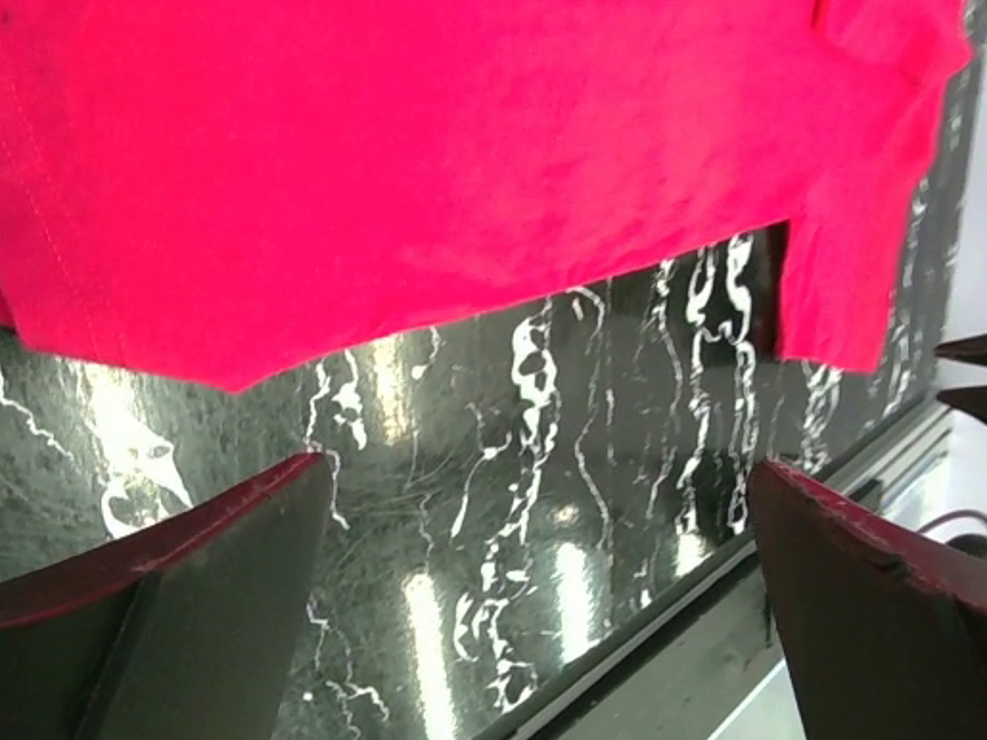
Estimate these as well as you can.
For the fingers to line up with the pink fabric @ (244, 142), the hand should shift 89 mm left.
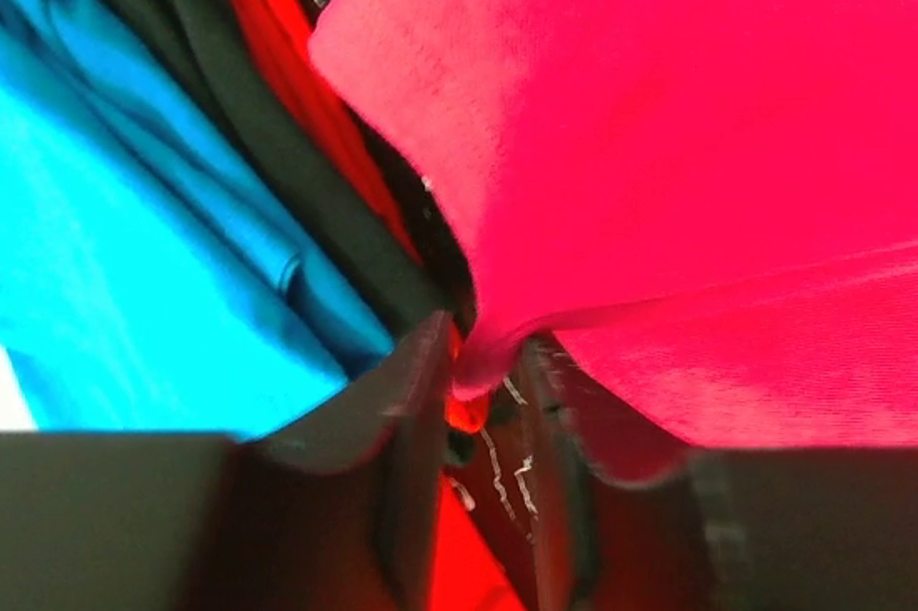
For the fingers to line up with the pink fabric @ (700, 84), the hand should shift 39 mm right.
